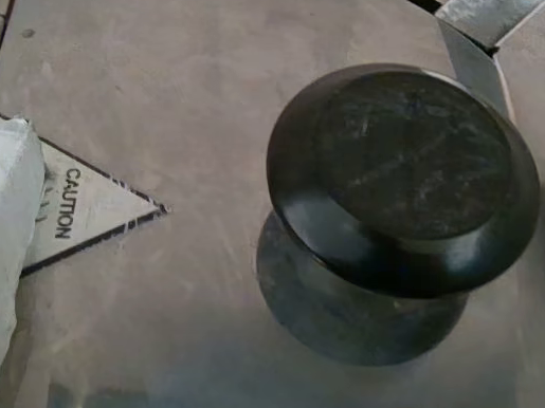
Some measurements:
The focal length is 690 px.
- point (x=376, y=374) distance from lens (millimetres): 119
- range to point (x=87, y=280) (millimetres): 121
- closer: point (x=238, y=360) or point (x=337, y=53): point (x=238, y=360)
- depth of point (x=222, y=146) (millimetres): 138
